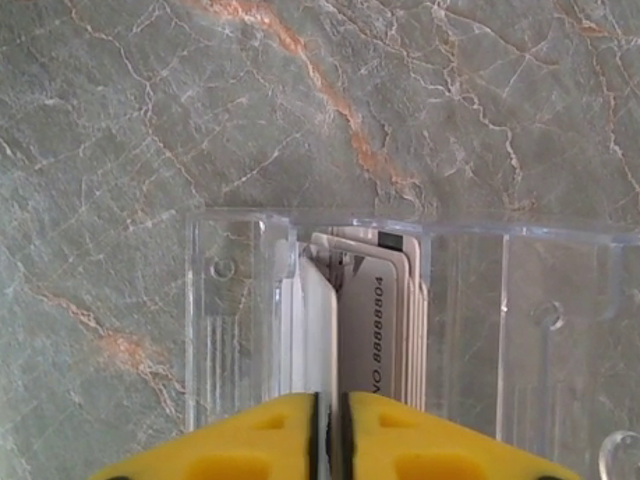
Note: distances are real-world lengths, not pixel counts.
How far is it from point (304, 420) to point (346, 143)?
112 mm

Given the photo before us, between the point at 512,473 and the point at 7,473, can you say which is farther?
the point at 7,473

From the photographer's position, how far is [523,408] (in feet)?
0.628

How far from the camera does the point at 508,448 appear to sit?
0.071 meters

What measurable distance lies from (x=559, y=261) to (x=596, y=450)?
0.231 ft

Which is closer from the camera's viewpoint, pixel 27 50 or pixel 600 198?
pixel 27 50

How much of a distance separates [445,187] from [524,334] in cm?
5.9

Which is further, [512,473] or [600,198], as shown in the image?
[600,198]

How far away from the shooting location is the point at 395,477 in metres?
0.065

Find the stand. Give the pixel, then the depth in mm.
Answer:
[536,302], 188 mm

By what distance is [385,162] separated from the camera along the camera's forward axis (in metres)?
0.178

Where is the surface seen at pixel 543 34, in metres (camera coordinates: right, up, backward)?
(0.075, 0.069, -0.178)

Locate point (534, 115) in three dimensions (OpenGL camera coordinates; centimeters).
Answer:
(7.3, 4.2, -18.1)

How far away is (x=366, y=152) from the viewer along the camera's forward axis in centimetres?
17.7

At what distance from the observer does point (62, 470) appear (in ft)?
0.582

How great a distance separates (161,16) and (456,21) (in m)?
0.095

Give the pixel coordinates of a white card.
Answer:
(329, 330)

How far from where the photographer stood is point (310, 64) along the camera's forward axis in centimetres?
17.2

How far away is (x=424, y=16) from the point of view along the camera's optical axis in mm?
174
